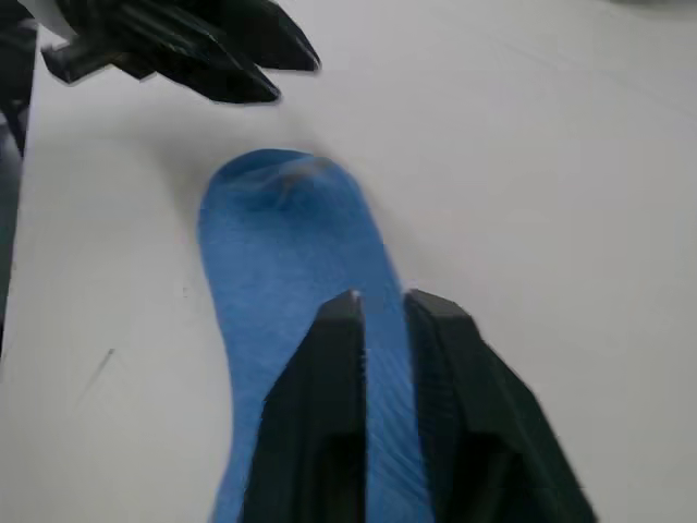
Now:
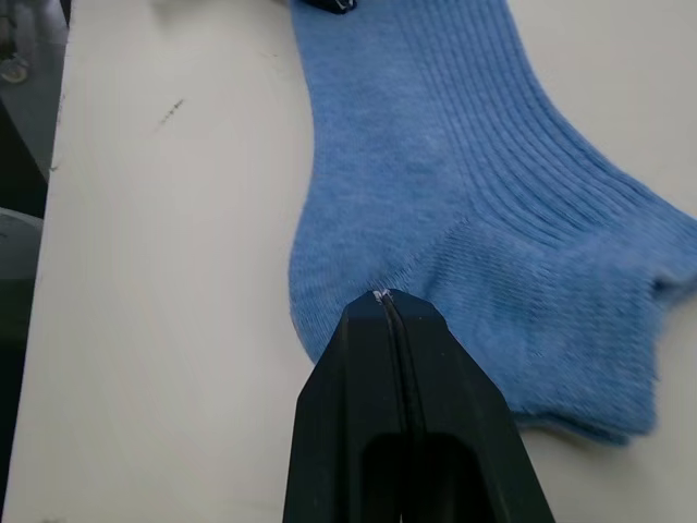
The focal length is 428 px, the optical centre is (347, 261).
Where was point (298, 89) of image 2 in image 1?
[207, 327]
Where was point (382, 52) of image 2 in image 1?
[273, 284]
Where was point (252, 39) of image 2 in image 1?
[167, 275]
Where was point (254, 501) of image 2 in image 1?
out of view
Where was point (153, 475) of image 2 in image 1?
out of view
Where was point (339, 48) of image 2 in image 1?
[238, 282]
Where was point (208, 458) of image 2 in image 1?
out of view
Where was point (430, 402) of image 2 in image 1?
on the gripper
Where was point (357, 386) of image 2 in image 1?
on the gripper
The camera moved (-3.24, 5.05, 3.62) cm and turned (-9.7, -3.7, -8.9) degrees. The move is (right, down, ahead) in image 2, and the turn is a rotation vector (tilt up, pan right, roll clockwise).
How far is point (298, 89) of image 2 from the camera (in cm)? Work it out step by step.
In image 1: (207, 327)
Lens distortion: small
Corrected for the turn = (207, 327) rotated by (9.7, 3.7, 8.9) degrees = (235, 234)
Disparity in y = 234 - 89 = 145 px
Pixels from centre = 234 - 261 = -27 px
Depth = (focal length × move down - pixels from centre × move ahead) / disparity = (428 × 5.05 - (-27) × 3.62) / 145 = (2161.4 - (-97.74)) / 145 = 2259.14 / 145 = 15.6 cm
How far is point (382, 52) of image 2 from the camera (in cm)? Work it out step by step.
In image 1: (273, 284)
Lens distortion: small
Corrected for the turn = (273, 284) rotated by (9.7, 3.7, 8.9) degrees = (304, 202)
Disparity in y = 202 - 52 = 150 px
Pixels from centre = 202 - 261 = -59 px
Depth = (focal length × move down - pixels from centre × move ahead) / disparity = (428 × 5.05 - (-59) × 3.62) / 150 = (2161.4 - (-213.58)) / 150 = 2374.98 / 150 = 15.8 cm
